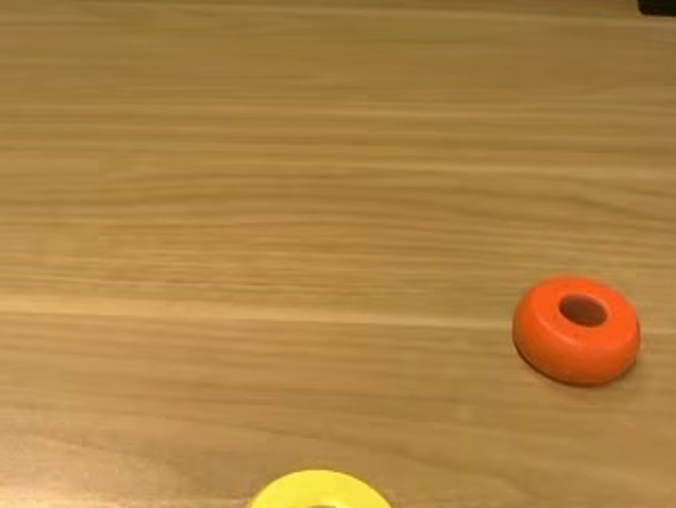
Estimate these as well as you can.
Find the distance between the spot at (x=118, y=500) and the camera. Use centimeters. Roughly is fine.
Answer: 24
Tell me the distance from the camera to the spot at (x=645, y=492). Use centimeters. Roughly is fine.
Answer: 27
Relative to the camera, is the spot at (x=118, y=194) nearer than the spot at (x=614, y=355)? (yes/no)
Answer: no
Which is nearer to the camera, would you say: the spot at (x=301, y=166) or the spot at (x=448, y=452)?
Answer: spot at (x=448, y=452)
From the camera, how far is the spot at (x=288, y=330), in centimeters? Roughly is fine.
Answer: 31
